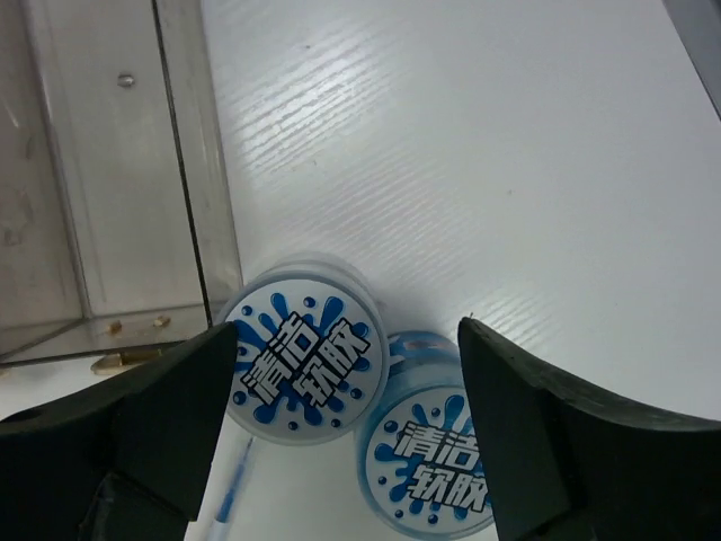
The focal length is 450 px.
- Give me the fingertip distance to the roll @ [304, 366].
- about 21 millimetres
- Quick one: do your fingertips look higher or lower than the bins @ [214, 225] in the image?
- lower
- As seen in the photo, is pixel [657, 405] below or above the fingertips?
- below
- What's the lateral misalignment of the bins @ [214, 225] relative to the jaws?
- 65 millimetres left
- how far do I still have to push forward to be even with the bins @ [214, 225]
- about 74 millimetres
